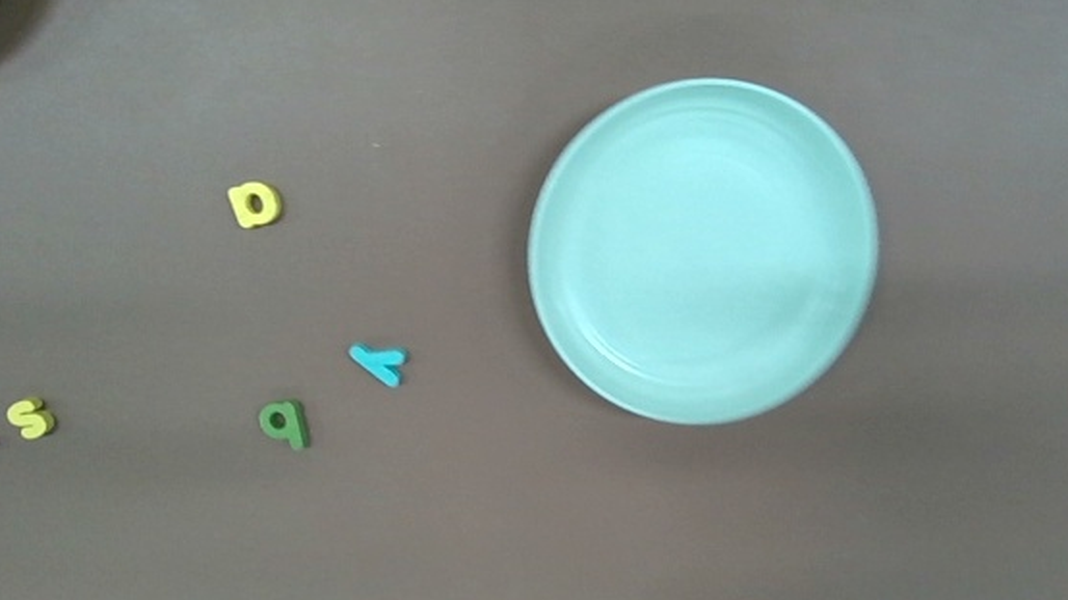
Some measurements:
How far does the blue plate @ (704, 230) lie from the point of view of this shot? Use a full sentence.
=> Relative to the camera, the blue plate @ (704, 230) sits at a depth of 44 cm.
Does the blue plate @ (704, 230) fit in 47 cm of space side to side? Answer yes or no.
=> yes
